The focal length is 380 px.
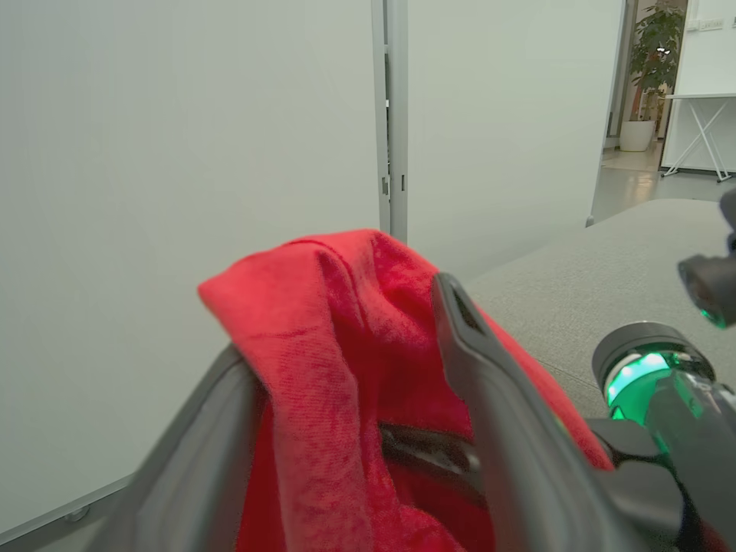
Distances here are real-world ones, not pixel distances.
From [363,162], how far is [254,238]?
0.26 m

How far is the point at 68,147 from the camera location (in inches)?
17.08

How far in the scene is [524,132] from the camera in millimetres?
1004

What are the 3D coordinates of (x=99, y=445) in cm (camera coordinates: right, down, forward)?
(-42.8, 27.1, 57.4)

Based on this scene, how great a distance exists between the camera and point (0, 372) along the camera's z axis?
1.523 feet

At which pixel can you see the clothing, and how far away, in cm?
(323, 321), 8.6 cm

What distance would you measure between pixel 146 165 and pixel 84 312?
0.745 feet

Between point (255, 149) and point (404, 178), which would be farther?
point (404, 178)

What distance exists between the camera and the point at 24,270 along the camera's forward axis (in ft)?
1.47

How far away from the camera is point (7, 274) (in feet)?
1.44

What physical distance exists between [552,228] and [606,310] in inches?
32.13

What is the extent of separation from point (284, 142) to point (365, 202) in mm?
216

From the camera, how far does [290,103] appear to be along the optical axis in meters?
0.60

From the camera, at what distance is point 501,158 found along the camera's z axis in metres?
0.98

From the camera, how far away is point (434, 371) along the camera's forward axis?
0.11 m

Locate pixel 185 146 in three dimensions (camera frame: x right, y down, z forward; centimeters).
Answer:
(-26.2, -18.8, 51.9)

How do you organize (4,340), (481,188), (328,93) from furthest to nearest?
(481,188)
(328,93)
(4,340)

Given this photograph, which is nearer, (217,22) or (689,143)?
(217,22)
